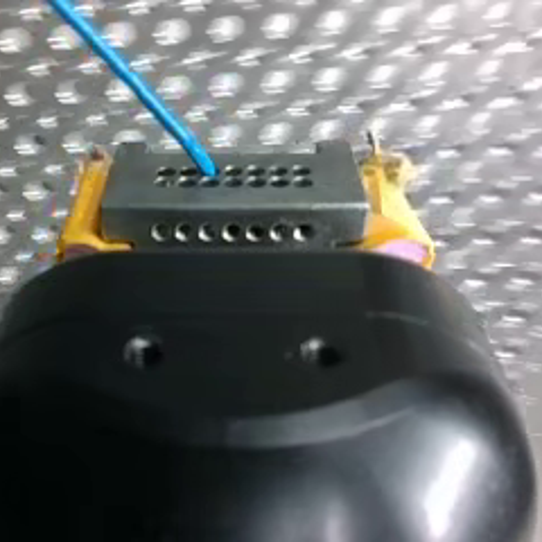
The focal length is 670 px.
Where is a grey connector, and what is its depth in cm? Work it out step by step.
Position in the image: (233, 202)
Edge pixels: (102, 195), (364, 195)
Size in the image = 364 - 102 = 262 px
Real size ~ 4.8 cm
Depth = focal length * real size / size in the image = 670 * 4.8 / 262 = 12.3 cm
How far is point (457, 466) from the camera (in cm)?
7.3
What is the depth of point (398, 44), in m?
0.255
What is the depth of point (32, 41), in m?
0.259
